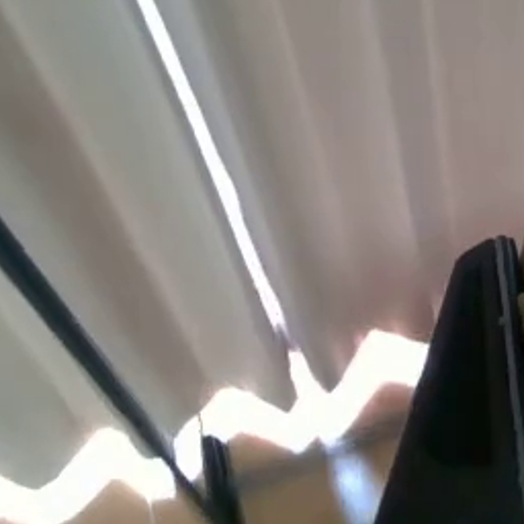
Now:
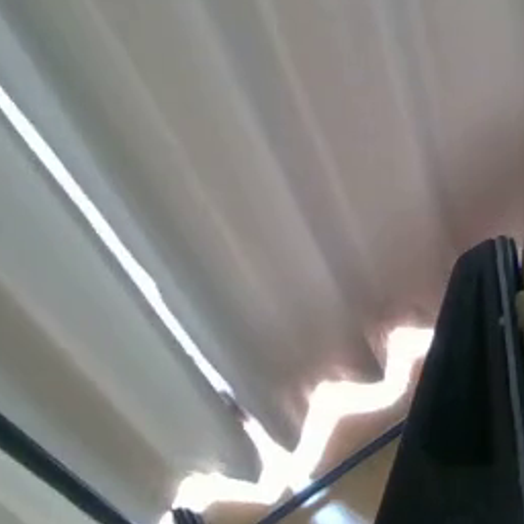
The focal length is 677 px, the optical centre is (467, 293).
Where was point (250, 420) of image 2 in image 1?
[295, 350]
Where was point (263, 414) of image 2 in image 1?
[308, 347]
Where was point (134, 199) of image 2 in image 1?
[238, 107]
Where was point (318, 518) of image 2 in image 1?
[338, 473]
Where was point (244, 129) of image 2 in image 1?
[366, 61]
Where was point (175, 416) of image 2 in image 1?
[225, 334]
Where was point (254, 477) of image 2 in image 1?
[286, 406]
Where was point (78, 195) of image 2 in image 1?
[185, 89]
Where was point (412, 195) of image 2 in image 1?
[518, 172]
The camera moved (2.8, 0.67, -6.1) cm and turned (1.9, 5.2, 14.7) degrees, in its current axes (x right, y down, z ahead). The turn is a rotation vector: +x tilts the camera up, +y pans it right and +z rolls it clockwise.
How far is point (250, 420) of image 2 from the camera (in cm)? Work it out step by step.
Same point in image 1: (295, 350)
Lens distortion: small
Without the rotation = (295, 350) rotated by (-1.9, -5.2, -14.7) degrees = (252, 425)
Disparity in y = 425 − 420 = 5 px, too small to triangulate
Depth by eye ≈ 113.1 cm
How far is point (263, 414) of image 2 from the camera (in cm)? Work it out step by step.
Same point in image 1: (308, 347)
Lens distortion: small
Without the rotation = (308, 347) rotated by (-1.9, -5.2, -14.7) degrees = (264, 419)
Disparity in y = 419 − 414 = 5 px, too small to triangulate
Depth by eye ≈ 113.2 cm
